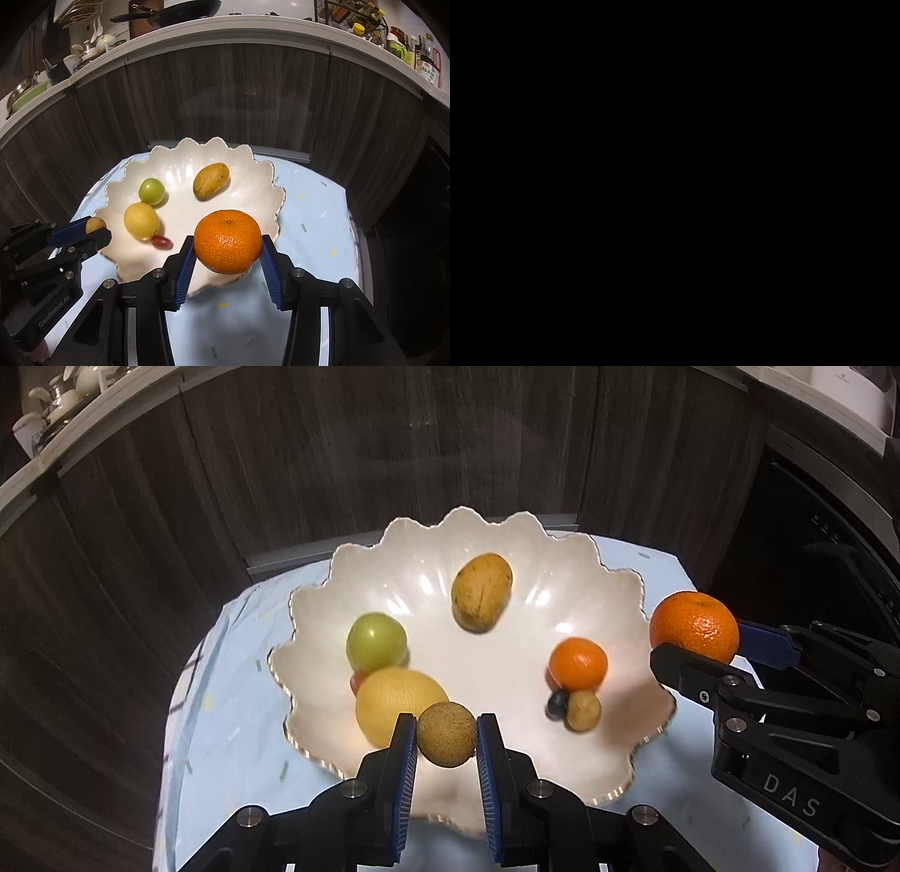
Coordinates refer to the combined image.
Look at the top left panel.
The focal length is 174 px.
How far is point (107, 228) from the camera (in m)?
0.215
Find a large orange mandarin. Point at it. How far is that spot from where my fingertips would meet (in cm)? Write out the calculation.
Where the fingertips would meet: pixel (228, 241), depth ≈ 12.9 cm
Large orange mandarin: pixel (228, 241), depth ≈ 9.9 cm
Forward = object depth - fingertip depth = 9.9 - 12.9 = -3.0 cm
Right of the fingertips ≈ -0.1 cm
Down from the fingertips ≈ -0.9 cm
Distance = √(forward² + right² + down²) = √((-3.0)² + (-0.1)² + (-0.9)²) = 3.1 cm
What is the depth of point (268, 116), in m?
0.437
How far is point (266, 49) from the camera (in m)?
0.301
